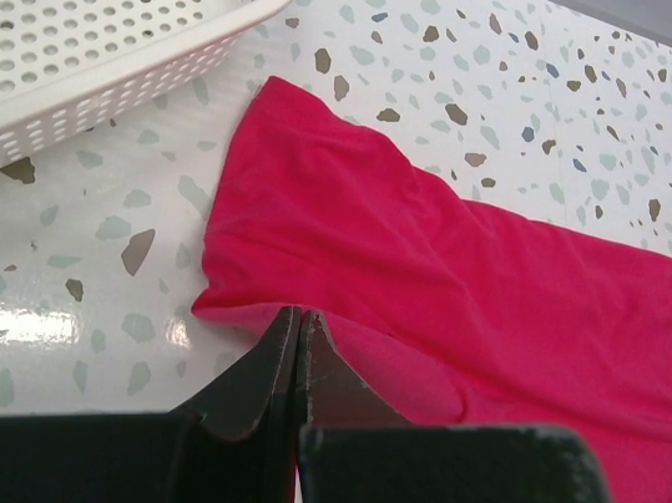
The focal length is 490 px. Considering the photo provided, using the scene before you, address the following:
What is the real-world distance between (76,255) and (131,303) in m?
0.04

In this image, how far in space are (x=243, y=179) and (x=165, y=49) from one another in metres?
0.09

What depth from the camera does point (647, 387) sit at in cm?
36.2

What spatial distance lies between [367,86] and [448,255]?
134 millimetres

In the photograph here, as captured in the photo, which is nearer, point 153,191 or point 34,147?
point 34,147

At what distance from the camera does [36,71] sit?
0.839 ft

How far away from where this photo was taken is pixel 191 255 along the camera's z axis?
270mm

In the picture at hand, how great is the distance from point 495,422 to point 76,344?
0.24 metres

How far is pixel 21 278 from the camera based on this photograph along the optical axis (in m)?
0.24

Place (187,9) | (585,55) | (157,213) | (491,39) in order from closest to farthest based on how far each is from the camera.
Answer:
1. (157,213)
2. (187,9)
3. (491,39)
4. (585,55)

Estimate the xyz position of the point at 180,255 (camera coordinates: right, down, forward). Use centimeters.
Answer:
(-8.6, 0.2, 26.8)

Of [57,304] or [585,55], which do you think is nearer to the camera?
[57,304]

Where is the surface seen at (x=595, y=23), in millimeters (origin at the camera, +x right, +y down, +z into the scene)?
(257, -226, 474)

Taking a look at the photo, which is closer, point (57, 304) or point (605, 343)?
point (57, 304)

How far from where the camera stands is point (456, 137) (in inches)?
14.46

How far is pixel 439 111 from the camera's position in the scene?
1.203 ft

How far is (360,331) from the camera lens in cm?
26.7

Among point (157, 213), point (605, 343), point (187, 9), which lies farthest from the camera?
point (605, 343)

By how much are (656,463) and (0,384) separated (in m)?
0.41

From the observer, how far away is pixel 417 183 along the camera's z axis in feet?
1.06

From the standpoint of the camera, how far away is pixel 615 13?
49.6cm

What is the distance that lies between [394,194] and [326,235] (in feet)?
0.22

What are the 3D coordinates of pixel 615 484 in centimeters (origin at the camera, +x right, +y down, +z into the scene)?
(18.7, 15.6, 32.9)
